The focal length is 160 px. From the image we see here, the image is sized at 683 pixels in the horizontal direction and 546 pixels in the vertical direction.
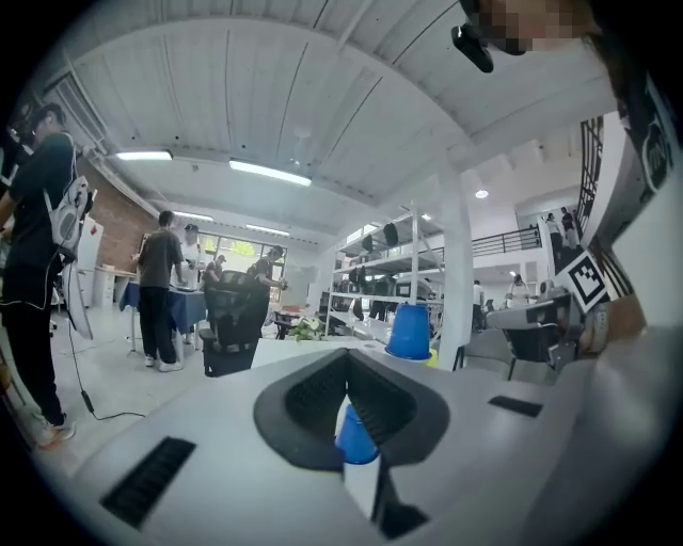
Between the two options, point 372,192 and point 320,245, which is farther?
point 320,245

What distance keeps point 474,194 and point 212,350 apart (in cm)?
415.1

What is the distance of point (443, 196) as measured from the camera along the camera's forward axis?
164.2 cm

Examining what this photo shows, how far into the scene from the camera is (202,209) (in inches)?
136.11

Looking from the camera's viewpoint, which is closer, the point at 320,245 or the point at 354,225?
the point at 354,225

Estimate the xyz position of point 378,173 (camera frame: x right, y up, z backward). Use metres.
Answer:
(0.545, 1.579, -2.302)

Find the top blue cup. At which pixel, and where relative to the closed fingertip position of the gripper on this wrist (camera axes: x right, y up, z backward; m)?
(411, 333), offset (0.088, -0.034, -0.103)

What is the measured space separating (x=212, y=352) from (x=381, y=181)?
3116mm

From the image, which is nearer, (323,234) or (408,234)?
(408,234)

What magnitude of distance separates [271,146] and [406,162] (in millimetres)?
1944

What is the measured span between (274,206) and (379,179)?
2.496 metres

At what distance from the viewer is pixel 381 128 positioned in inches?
59.68

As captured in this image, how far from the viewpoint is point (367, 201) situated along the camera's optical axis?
288.4cm

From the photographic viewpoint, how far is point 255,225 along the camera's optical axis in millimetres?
4002

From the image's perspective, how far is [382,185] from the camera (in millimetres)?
2573

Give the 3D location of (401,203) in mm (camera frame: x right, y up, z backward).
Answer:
(1056, 1269, -2727)

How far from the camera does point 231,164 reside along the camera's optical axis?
1689 millimetres

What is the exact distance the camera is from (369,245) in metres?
2.033
